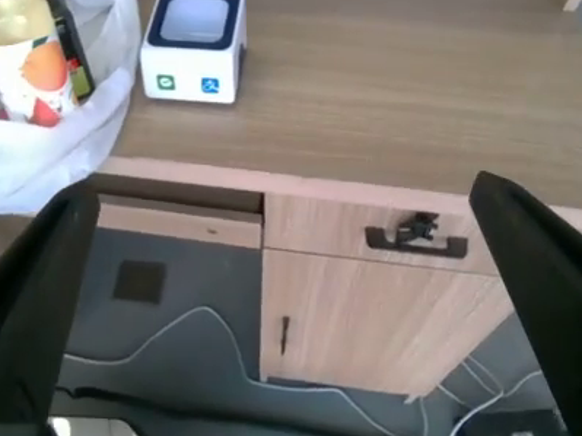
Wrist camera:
Along the optical axis, the scanner near (x=193, y=45) is offset behind the drink bottle near (x=13, y=35) by 12.1cm.
The camera depth at the bag near (x=28, y=162) is 39.0cm.
The vector from the bag near (x=28, y=162) to the scanner near (x=193, y=45) has a length of 18.9cm.
Straight-line distance, point (x=8, y=124) to the drink bottle near (x=13, y=35): 6.9cm.
The camera sees point (x=8, y=124) at a depth of 36.4cm.
From where the picture was taken, point (x=324, y=252) is about 56.4cm away.
In this image, point (x=146, y=269) is behind point (x=72, y=70) by roughly 70.1cm.
